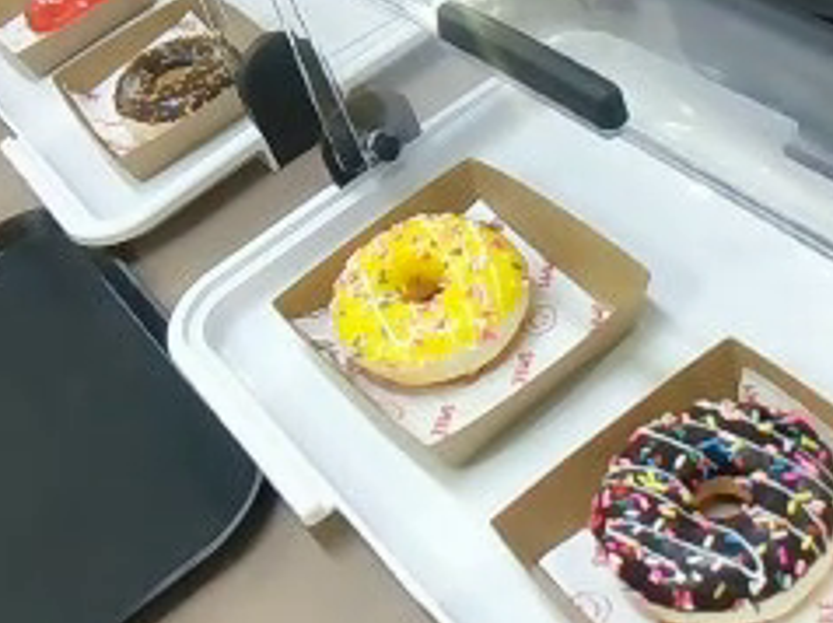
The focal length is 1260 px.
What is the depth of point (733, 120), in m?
0.375
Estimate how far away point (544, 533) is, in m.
0.490
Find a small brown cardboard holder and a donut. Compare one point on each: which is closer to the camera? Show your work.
Small brown cardboard holder: pixel (582, 313), depth ≈ 57.4 cm
Donut: pixel (722, 498), depth ≈ 44.2 cm
Depths: 44.2 < 57.4
Closer to the camera: donut
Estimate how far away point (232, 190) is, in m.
0.750
